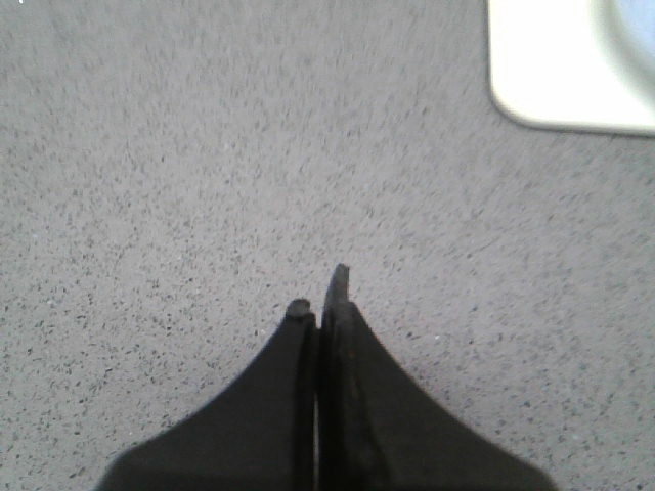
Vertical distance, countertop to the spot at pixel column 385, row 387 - 190 mm
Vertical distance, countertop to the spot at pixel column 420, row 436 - 202 mm
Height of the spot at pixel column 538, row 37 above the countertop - 0 mm
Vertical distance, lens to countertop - 274 mm
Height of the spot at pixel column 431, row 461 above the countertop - 208 mm
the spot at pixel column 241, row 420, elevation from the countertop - 201 mm
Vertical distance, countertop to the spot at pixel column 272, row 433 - 204 mm
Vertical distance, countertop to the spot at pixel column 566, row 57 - 0 mm
